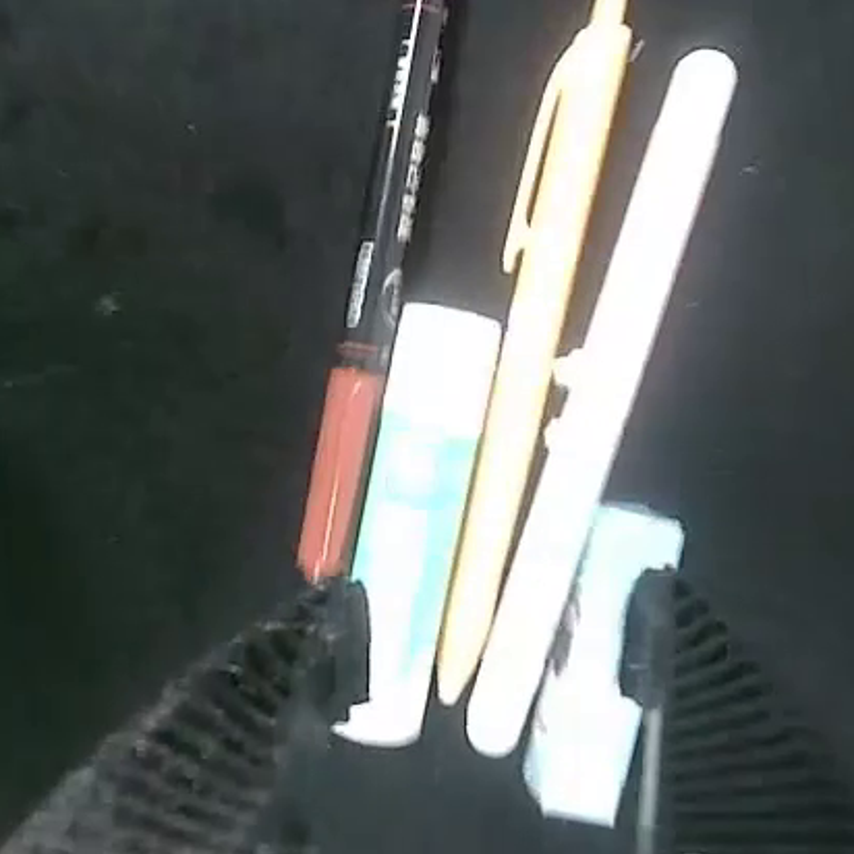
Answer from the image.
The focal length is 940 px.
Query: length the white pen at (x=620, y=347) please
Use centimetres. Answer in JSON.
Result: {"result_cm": 15.4}
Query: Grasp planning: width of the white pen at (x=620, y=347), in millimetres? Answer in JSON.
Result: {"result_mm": 13}
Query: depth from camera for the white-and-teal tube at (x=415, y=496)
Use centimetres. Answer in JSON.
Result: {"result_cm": 18.3}
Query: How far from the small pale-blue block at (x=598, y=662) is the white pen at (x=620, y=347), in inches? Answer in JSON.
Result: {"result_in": 2.5}
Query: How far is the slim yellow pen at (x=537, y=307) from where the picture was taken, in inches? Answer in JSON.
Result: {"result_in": 7.4}
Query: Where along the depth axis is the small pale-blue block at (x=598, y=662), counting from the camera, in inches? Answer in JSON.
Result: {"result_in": 7.6}
